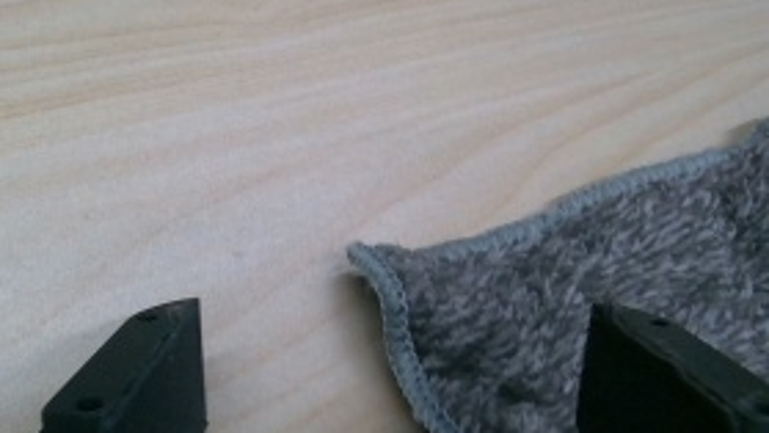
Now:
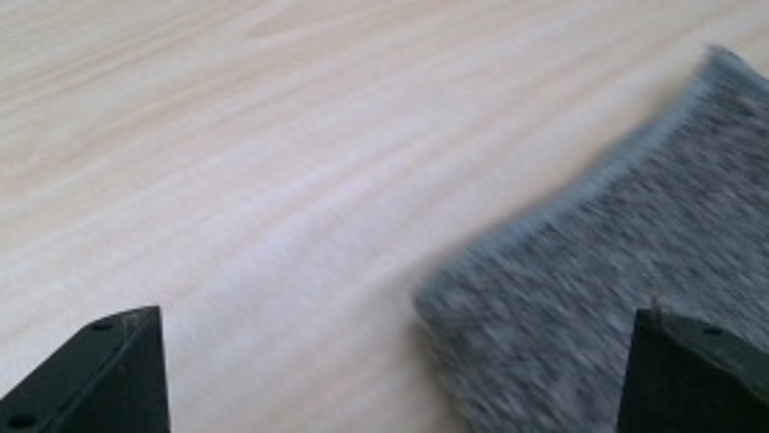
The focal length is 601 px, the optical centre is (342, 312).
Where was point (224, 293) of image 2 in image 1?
[468, 186]
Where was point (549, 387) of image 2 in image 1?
moved
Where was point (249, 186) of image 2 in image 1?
[483, 89]
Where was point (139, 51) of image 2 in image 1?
out of view
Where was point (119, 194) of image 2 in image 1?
[358, 66]
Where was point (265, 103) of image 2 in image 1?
[493, 14]
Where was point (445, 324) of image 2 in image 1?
moved
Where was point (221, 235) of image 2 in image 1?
[461, 130]
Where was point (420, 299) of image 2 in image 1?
moved
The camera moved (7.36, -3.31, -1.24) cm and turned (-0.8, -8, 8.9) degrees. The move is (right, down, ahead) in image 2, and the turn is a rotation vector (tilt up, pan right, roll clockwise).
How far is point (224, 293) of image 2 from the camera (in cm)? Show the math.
Same point in image 1: (468, 186)
Lens distortion: small
With the camera's turn undone = (468, 186) rotated by (0.8, 8, -8.9) degrees = (536, 147)
Parallax in x = 536 - 224 = 312 px
Pixels from centre = 536 - 342 = 194 px
Depth = (focal length * move right - pixels from centre * move ahead) / parallax = (601 * 7.36 - 194 * (-1.24)) / 312 = (4423.36 - (-240.56)) / 312 = 4663.92 / 312 = 14.9 cm
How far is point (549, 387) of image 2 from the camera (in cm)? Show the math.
Same point in image 1: it moved, so can't triangulate
Depth ≈ 14.1 cm
